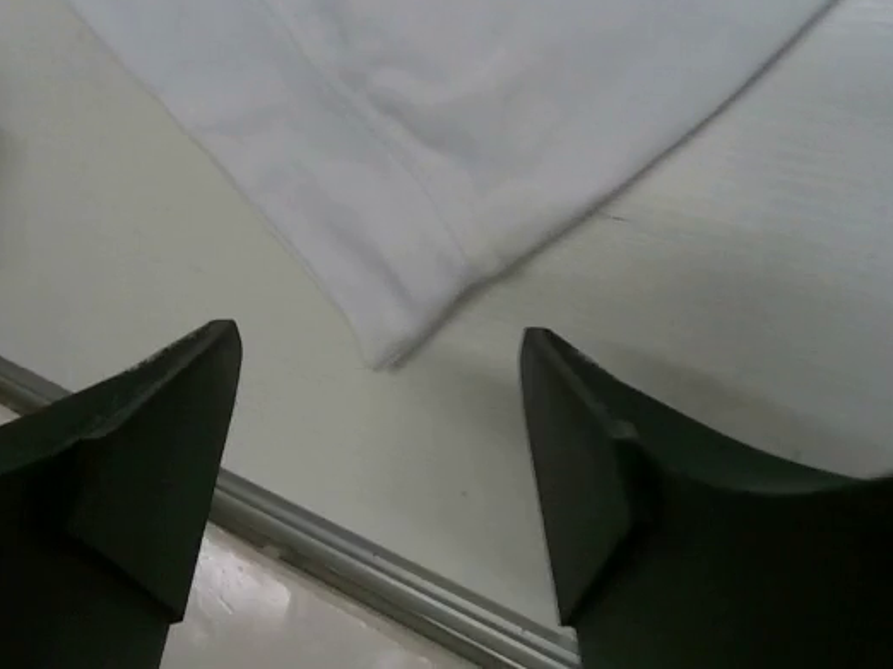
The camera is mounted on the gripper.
how far ahead along the gripper direction is the clothing located at (425,88)
Report lengths in centimeters.
=> 10.9 cm
Should the jaws be shifted right to match up with the clothing located at (425,88)? Yes or no?
=> yes
Where does the rail located at (356,567) sit, left or right, with respect to the gripper?
=> left
